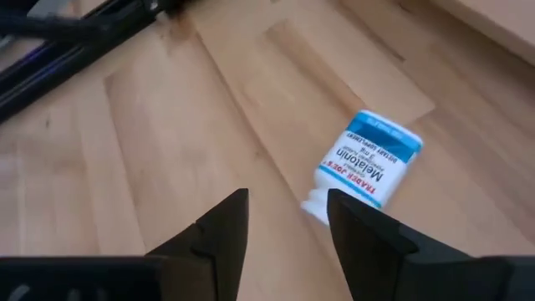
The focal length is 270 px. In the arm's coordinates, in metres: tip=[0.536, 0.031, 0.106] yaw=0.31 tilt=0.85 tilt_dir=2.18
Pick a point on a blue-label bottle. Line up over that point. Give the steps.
Blue-label bottle: at (367, 159)
Where the gripper would land: (325, 235)
Offset right in the image ≈ 0.035 m
Offset up in the image ≈ 0.041 m
Image right, in the arm's axes = (cos(yaw), sin(yaw)) = (cos(0.31), sin(0.31)) = (0.952, 0.305)
Image up, in the arm's axes = (-sin(yaw), cos(yaw)) = (-0.305, 0.952)
Move = offset right × image right + offset up × image up = 0.035 × (0.952, 0.305) + 0.041 × (-0.305, 0.952) = (0.021, 0.050) m
New position = tip + move = (0.536, 0.031) + (0.021, 0.050) = (0.557, 0.081) m
Distance to move = √(0.021² + 0.050²) = 0.054 m
Lined up before moving (within 0.02 m)? 0.054 ≥ 0.02, so no
